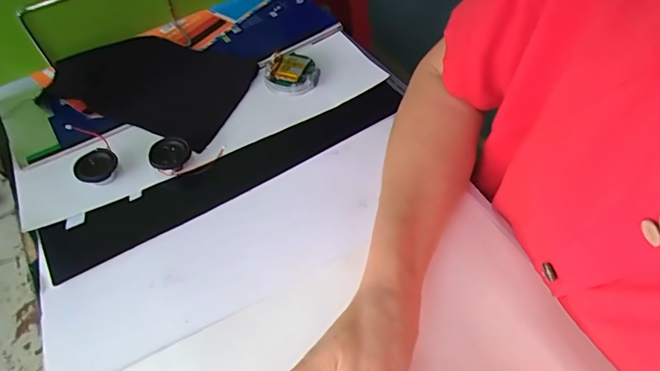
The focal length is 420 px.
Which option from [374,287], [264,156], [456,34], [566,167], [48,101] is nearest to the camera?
[566,167]

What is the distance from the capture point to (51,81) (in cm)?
46.3

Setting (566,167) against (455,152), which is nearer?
(566,167)

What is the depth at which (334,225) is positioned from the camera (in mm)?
361

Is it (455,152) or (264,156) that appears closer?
(455,152)

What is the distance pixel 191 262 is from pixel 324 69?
25.8 cm

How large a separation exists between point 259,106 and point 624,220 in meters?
0.334

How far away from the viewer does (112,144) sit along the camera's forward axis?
418mm

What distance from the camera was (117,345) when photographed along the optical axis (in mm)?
303

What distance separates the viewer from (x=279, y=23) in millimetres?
543

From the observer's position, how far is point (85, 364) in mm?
293

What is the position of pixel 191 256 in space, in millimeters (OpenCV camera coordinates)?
(-115, 59, 346)

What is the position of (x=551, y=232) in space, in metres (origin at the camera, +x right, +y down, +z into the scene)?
(0.135, 0.029, 0.255)

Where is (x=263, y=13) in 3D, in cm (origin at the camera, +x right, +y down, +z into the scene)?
(-8.6, -22.1, 53.8)

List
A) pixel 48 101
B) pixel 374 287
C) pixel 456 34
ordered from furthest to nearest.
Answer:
pixel 48 101, pixel 456 34, pixel 374 287

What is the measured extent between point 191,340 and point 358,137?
0.753ft

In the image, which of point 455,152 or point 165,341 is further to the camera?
point 455,152

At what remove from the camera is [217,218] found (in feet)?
1.192

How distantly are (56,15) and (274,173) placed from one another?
312 mm

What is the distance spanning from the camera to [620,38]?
20.4cm

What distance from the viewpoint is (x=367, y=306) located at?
0.246 m

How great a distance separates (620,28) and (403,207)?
6.36 inches
